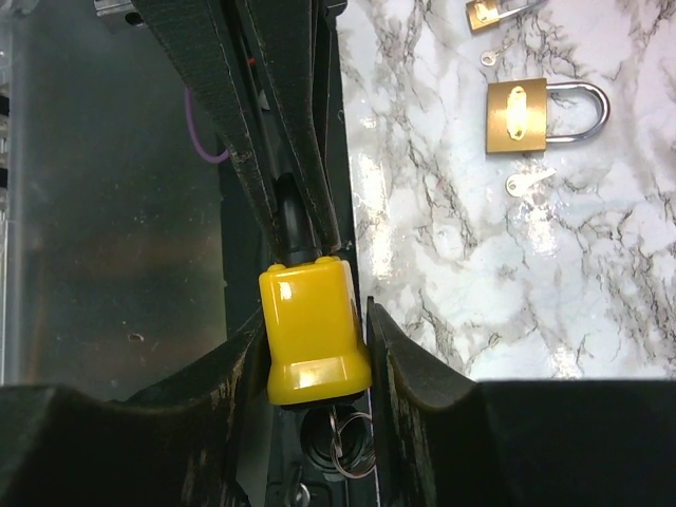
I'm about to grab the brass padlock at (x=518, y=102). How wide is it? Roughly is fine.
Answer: 2 inches
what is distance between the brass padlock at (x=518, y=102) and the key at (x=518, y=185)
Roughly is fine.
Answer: Approximately 3 inches.
